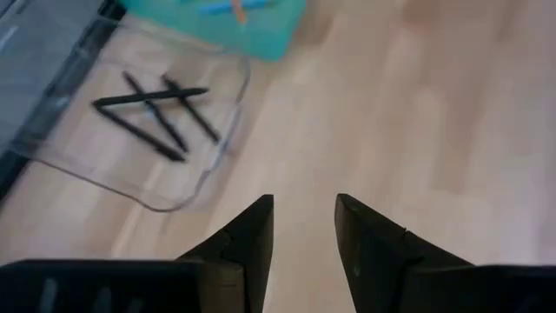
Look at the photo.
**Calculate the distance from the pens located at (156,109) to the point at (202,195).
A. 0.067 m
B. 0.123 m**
B.

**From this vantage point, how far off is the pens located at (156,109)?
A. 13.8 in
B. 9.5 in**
A.

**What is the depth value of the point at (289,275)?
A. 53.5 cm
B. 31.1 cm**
B.

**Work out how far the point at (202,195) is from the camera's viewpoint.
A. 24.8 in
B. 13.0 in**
B.

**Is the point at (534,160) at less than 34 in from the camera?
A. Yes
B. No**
A.

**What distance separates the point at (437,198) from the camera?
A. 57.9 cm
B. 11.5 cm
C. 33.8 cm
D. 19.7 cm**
C.

